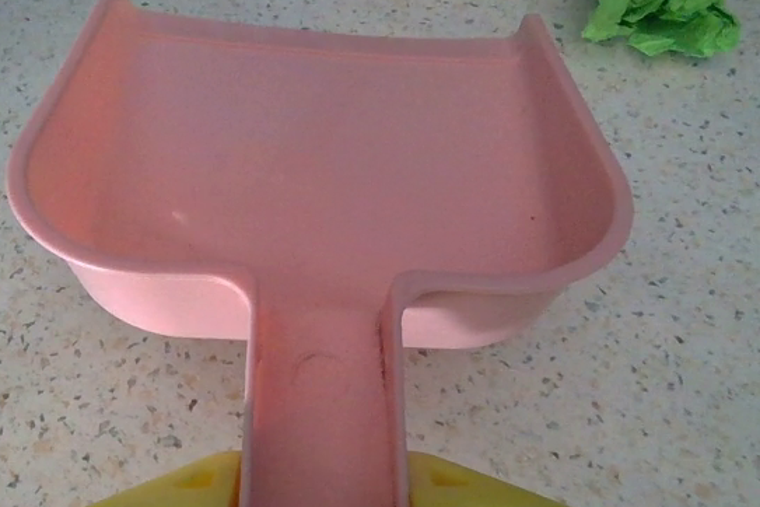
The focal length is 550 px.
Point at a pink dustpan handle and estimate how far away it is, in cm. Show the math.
Position in the image: (322, 478)
Edge pixels: (244, 458), (405, 458)
Size in pixels = 405 - 244 = 161 px
Physical size ≈ 2.4 cm
Depth = focal length × physical size / size in pixels = 550 × 2.4 / 161 = 8.2 cm
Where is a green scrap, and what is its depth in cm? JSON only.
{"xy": [662, 3], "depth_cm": 21.0}
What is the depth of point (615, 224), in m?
0.107
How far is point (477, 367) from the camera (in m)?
0.167
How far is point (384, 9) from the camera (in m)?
0.242
